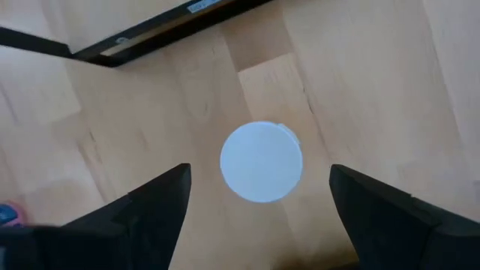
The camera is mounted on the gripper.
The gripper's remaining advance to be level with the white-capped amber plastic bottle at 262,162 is 1.0 in.
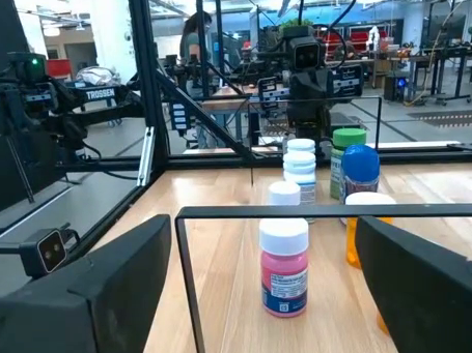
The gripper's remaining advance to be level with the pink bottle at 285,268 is 5.0 in.
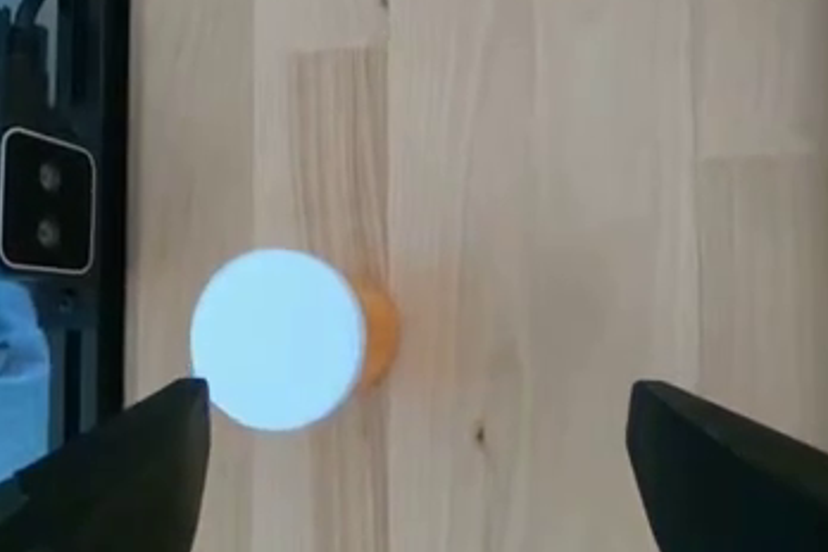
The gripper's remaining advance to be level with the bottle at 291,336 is 3.2 in.
